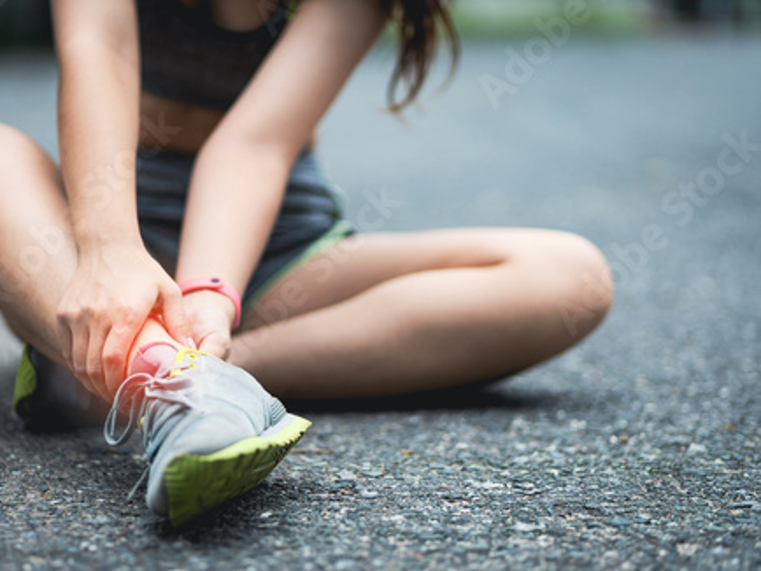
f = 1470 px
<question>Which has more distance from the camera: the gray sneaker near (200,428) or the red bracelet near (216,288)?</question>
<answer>The red bracelet.</answer>
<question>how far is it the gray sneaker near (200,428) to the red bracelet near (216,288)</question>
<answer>Approx. 220 millimetres.</answer>
